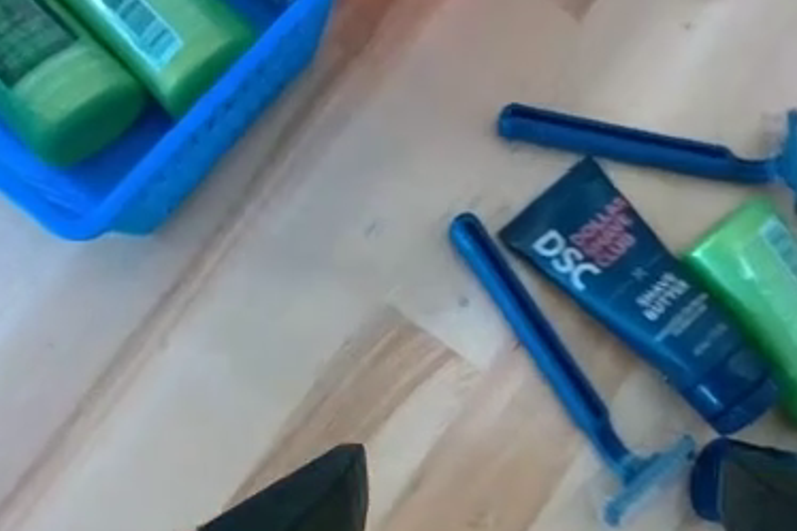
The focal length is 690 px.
Is the green tube at (x=749, y=261) left or right of the gripper, and by how much in inches?
I'd say 3.1 inches to the right.
How far into the scene is the blue razor at (x=527, y=124), counting from the camera in inches?
9.5 inches or so.
how far away is the green tube at (x=749, y=261) from the camera in this shot
I need it in inches.
Depth: 9.0 inches.
Does the extended centerline of the gripper come within 1.2 inches of the blue razor at (x=527, y=124)?
no
